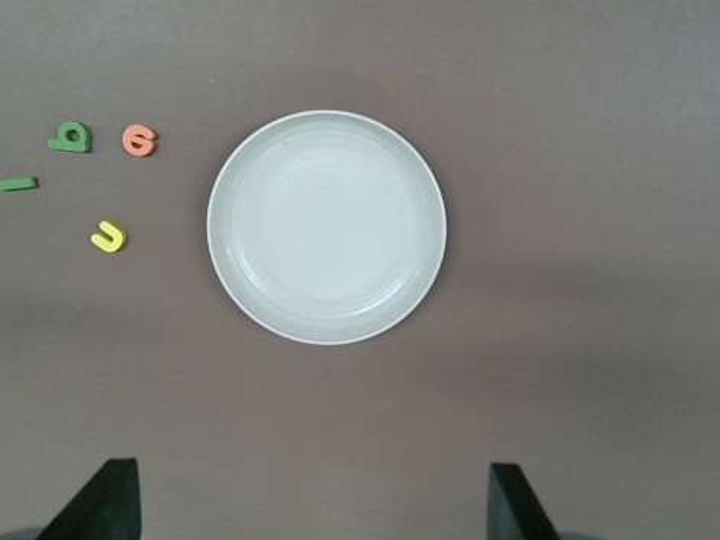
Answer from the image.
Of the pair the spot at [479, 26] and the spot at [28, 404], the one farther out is the spot at [28, 404].
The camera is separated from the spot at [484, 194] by 20.1 inches.
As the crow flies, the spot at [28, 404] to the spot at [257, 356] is 8.9 inches.
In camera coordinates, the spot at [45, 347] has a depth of 21.6 inches.
